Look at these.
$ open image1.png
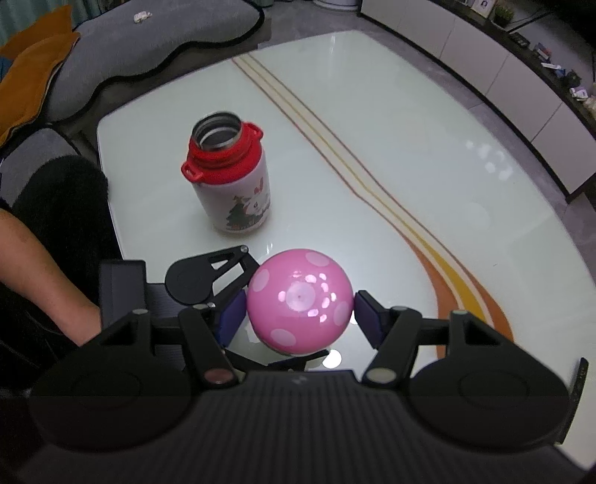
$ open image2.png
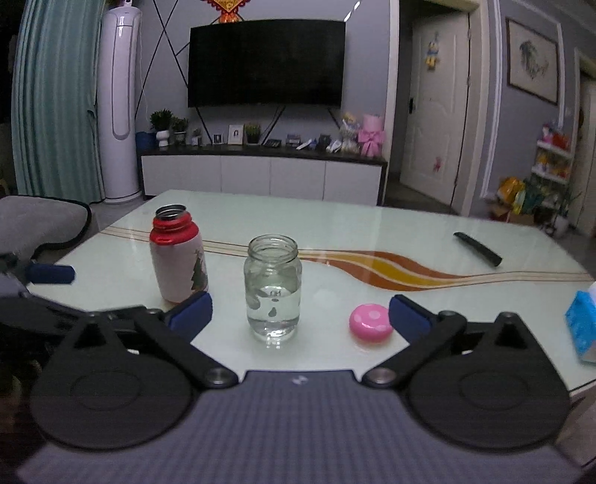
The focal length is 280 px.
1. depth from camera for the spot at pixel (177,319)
0.094m.
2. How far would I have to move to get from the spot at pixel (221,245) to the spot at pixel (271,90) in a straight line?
1.652m.
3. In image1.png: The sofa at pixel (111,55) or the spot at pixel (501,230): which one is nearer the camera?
The spot at pixel (501,230).
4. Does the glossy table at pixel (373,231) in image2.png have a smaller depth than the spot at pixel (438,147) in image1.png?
No.
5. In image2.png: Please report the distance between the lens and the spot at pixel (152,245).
0.332m.
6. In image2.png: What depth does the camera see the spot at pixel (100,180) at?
1.982m.
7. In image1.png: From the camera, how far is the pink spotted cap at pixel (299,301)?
0.118m.
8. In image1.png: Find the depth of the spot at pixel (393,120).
0.426m.
